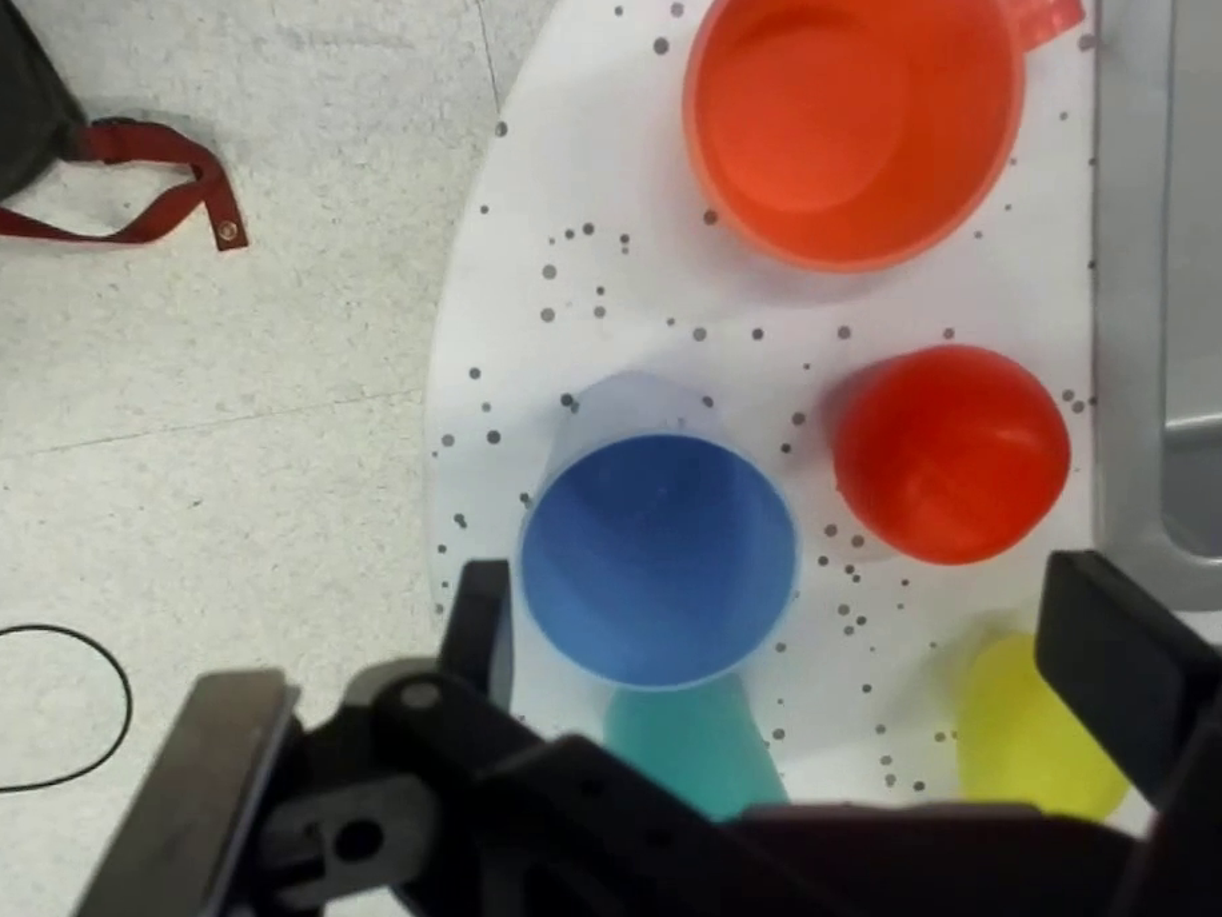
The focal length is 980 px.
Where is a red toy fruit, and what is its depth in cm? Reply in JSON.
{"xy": [951, 453], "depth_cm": 19.2}
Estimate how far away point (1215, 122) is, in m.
0.266
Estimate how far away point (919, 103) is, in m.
0.196
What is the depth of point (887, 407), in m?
0.202
